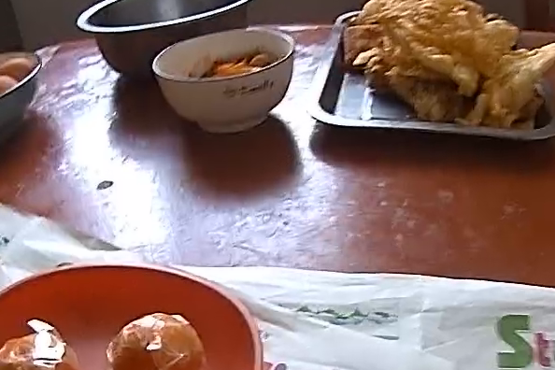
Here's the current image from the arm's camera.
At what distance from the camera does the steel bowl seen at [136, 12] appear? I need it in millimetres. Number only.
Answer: 616
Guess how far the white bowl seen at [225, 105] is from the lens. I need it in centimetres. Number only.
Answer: 42.3
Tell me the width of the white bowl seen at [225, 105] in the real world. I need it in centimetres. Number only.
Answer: 10.2
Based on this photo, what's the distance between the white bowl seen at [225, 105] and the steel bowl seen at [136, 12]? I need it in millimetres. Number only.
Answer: 278
